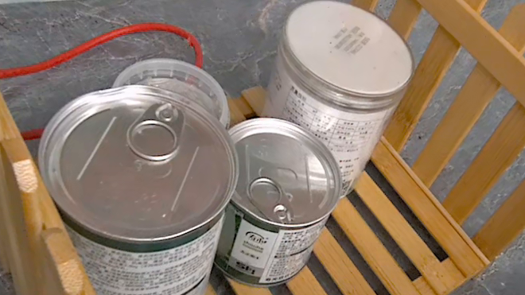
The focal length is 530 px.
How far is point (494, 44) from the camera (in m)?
0.343
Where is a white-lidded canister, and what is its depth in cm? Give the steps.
Location: (343, 68)
Edges: (276, 59), (389, 118)
Apparent size = sqrt((389 - 276)^2 + (118 - 59)^2) = 127 px
Actual size: about 7.7 cm
Distance = focal length * actual size / apparent size = 530 * 7.7 / 127 = 32.1 cm
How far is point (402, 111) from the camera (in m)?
0.420
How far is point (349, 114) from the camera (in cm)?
31.8
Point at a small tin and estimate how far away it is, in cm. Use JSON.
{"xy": [284, 201], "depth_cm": 29.6}
